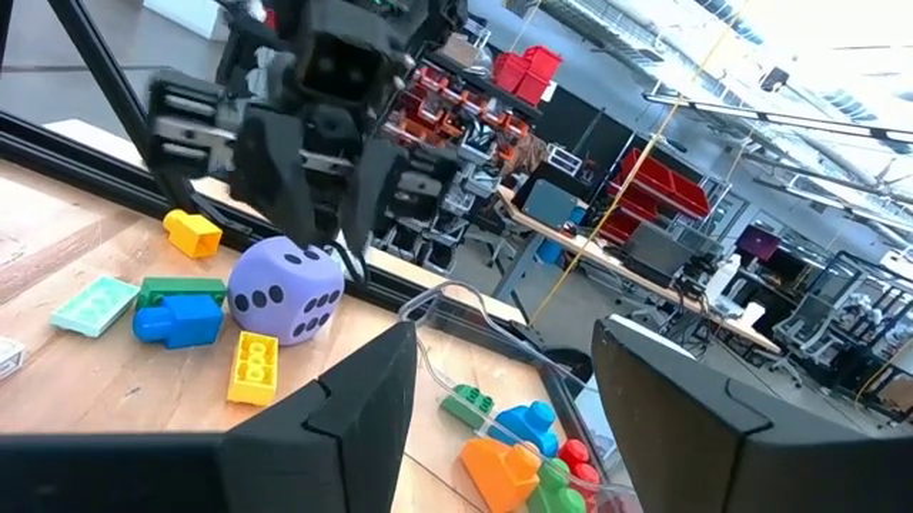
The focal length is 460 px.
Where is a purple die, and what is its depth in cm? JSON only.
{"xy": [287, 282], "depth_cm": 41.3}
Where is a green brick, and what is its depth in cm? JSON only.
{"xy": [160, 287], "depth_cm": 38.2}
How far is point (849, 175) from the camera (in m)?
4.846
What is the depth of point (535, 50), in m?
2.124
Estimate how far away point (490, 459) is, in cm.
39.7
